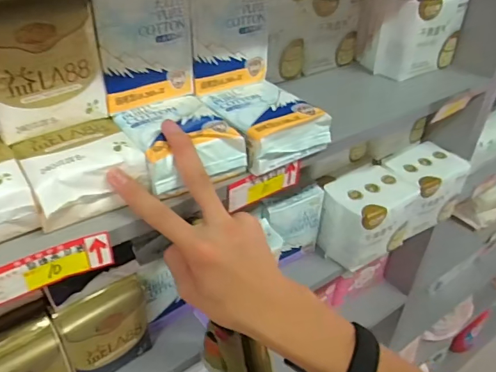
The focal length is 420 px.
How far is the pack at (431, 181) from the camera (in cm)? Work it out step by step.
Edges: (420, 143), (442, 220)
Real size ≈ 13.1 cm
Size in pixels = √((442 - 420)² + (220 - 143)²) = 80 px
Depth = focal length · real size / size in pixels = 420 · 13.1 / 80 = 68.8 cm
